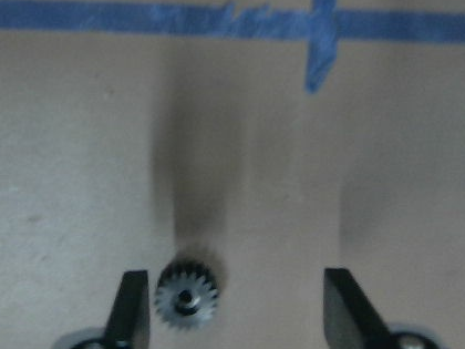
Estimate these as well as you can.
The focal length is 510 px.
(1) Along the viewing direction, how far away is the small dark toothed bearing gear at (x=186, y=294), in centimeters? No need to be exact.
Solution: about 18 cm
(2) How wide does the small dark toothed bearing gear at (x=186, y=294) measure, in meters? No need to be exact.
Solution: about 0.02 m
